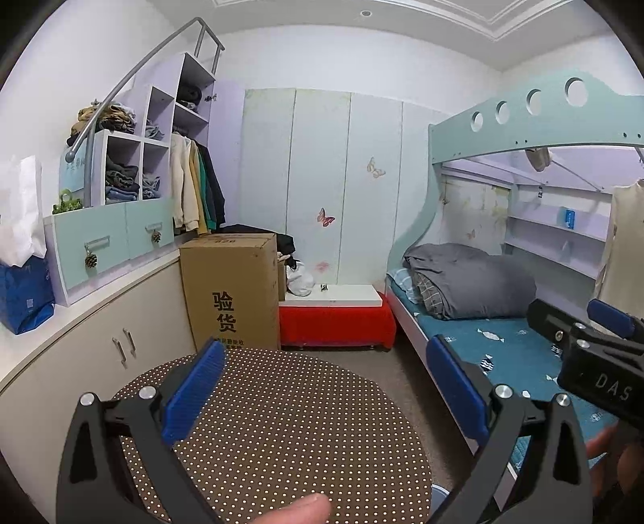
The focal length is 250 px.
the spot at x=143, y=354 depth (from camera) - 0.75 meters
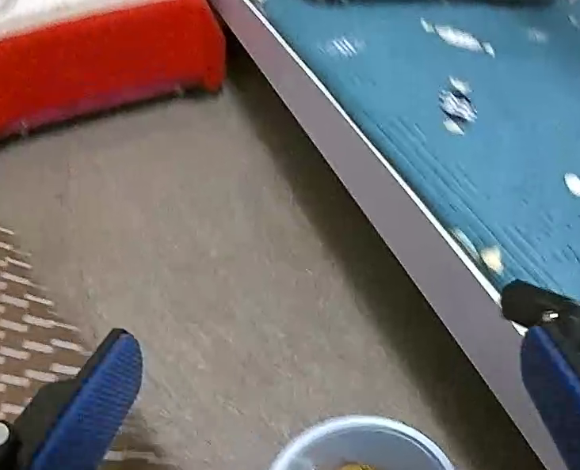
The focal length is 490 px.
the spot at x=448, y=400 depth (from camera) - 0.88 meters
